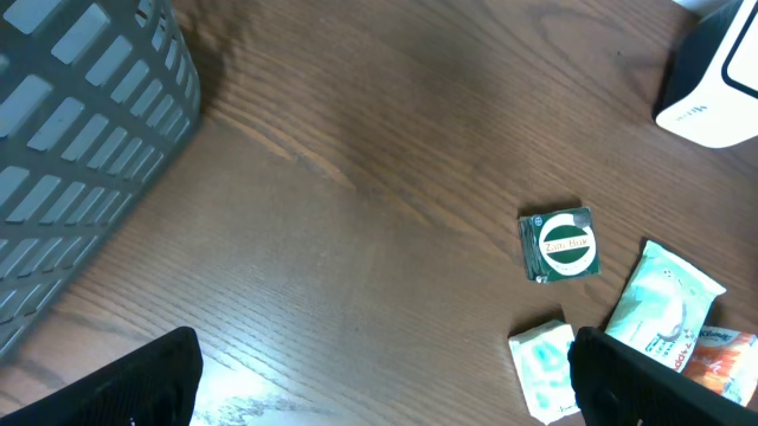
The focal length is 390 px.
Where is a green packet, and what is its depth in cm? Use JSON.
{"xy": [559, 243], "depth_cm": 34.4}
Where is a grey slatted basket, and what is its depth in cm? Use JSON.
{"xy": [101, 81], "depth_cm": 18.2}
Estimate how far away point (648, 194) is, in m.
0.40
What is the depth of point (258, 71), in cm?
34.4
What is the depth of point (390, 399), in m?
0.33
